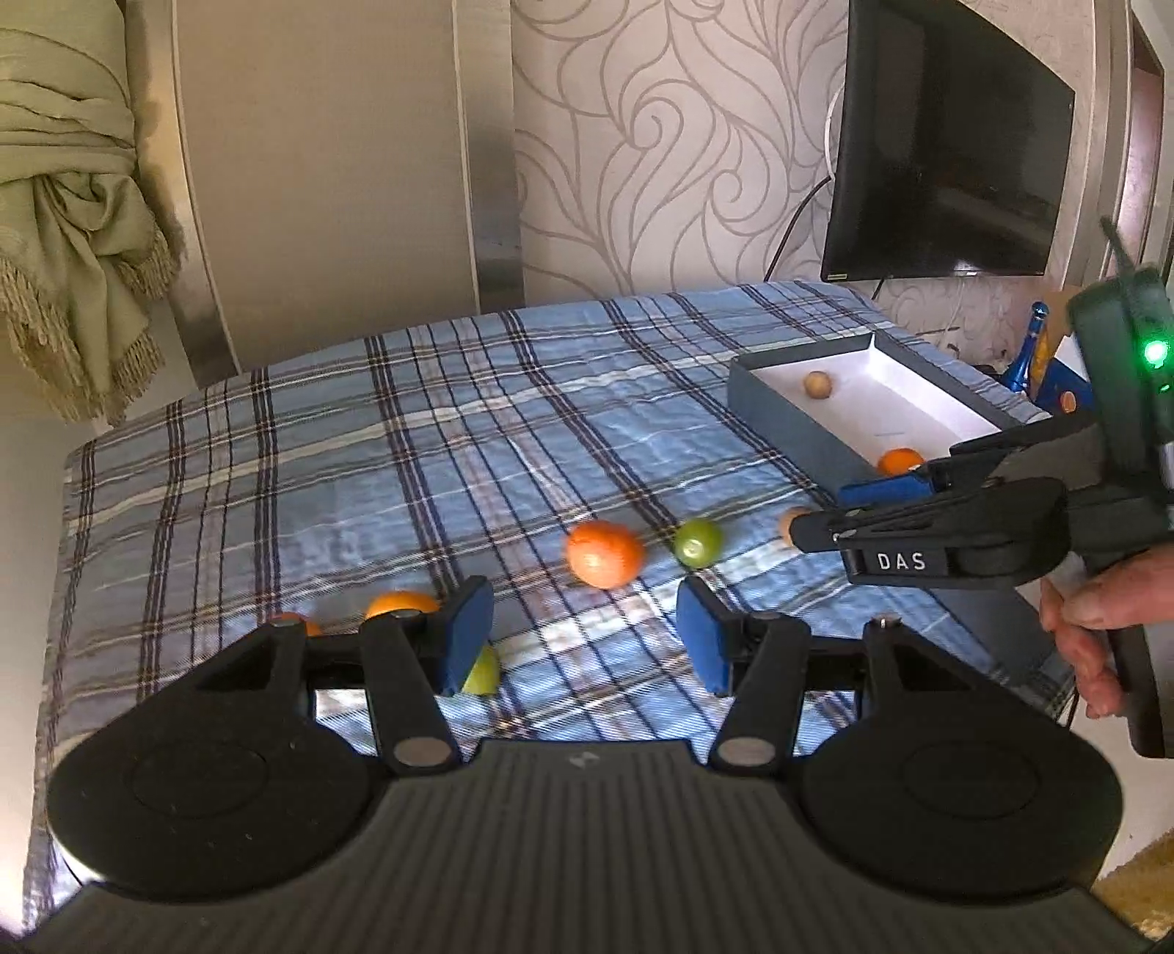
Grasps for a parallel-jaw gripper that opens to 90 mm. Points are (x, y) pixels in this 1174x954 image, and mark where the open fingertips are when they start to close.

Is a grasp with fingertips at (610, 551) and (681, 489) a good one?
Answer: No

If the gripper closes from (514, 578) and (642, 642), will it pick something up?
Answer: No

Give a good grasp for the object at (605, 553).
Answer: [[542, 545], [668, 595]]

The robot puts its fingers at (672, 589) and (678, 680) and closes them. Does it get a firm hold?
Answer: No

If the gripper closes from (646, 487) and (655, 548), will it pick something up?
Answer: No

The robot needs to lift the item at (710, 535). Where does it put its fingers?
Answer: [[666, 567], [732, 547]]

